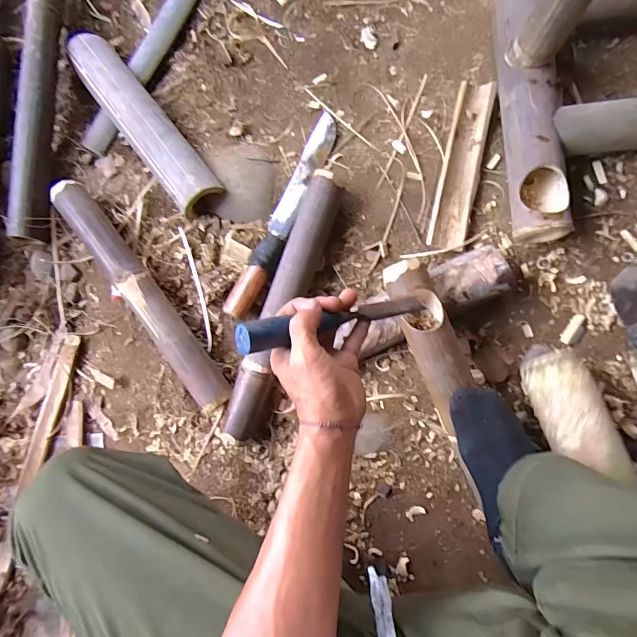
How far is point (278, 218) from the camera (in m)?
0.58
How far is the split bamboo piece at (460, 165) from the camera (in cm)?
57.3
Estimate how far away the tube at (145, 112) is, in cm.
61.9
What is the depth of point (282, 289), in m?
0.54
